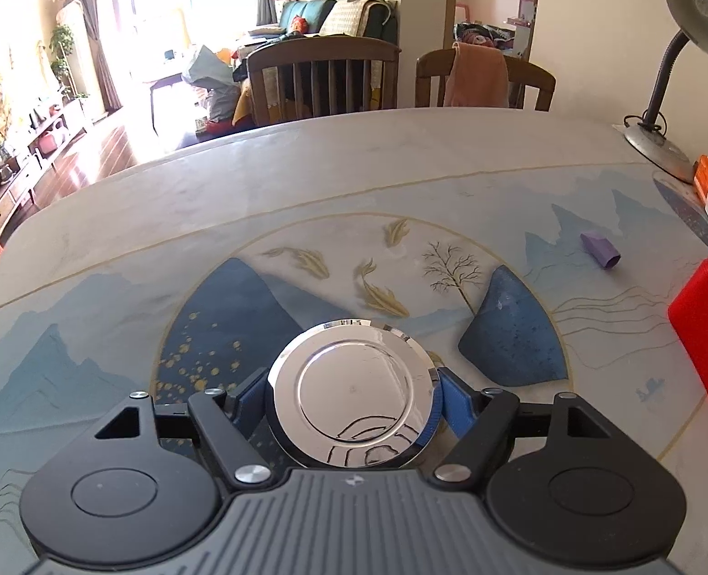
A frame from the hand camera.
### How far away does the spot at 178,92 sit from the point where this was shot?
2.30 m

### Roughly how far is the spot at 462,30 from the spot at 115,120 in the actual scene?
3.90 m

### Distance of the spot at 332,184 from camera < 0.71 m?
Yep

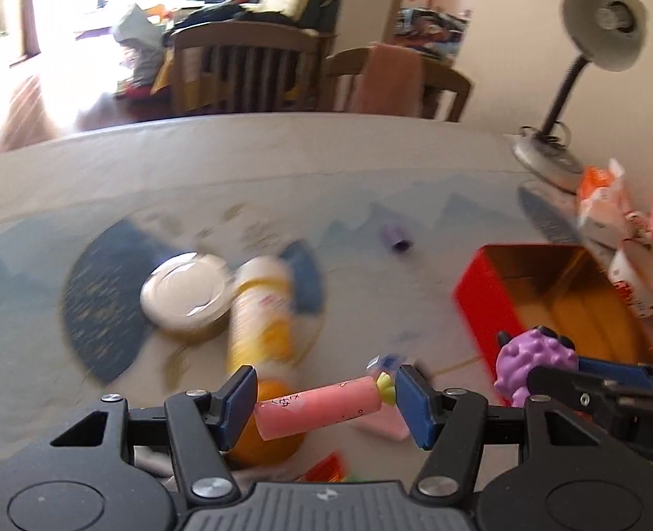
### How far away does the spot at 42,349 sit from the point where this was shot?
0.25 m

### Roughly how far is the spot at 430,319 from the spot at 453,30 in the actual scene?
3.73 m

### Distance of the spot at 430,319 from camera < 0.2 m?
Nope

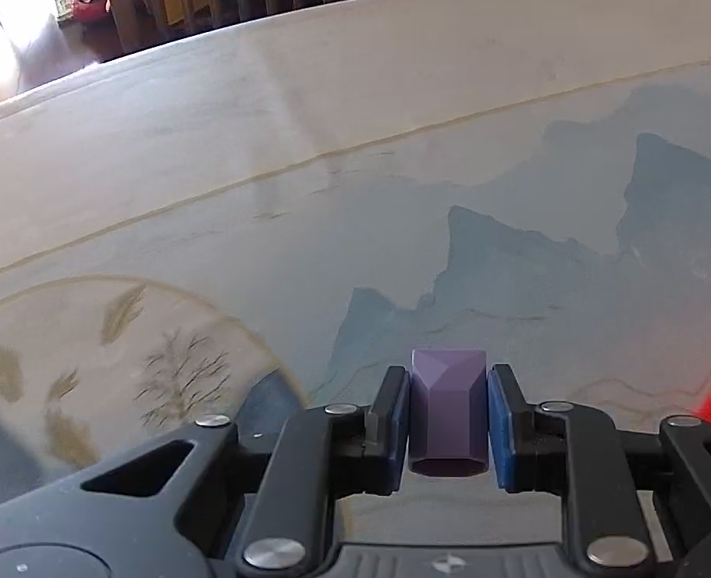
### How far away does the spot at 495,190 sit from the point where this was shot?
0.28 m

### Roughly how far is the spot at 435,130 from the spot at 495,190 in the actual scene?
0.06 m

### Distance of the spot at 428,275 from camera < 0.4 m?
Yep

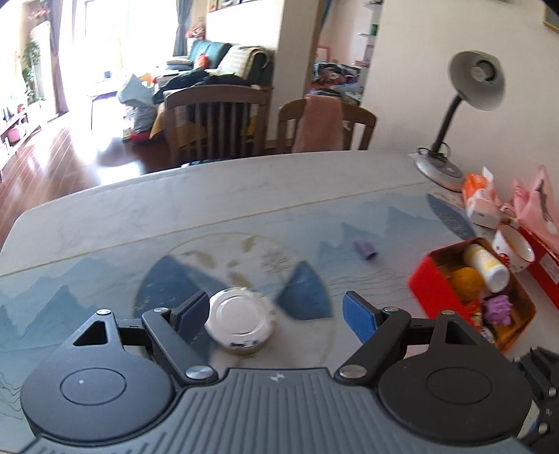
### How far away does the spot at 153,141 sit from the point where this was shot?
2.16 m

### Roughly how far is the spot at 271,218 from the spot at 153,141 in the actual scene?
2.24 m

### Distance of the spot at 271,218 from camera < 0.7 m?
Yep

